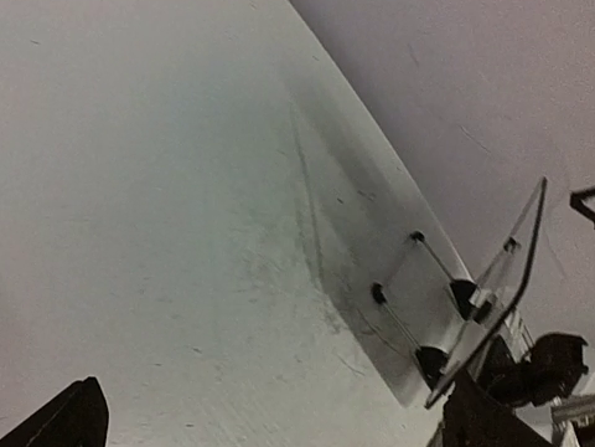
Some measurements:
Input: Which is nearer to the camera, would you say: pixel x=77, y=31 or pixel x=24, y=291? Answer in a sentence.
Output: I'd say pixel x=24, y=291.
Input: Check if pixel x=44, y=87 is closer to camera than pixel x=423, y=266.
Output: Yep.
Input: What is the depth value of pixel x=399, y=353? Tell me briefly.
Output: About 488 mm.
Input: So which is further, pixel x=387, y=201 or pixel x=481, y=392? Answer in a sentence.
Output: Pixel x=387, y=201 is the farther one.
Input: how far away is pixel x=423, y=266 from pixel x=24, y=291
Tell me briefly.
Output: About 506 mm apart.
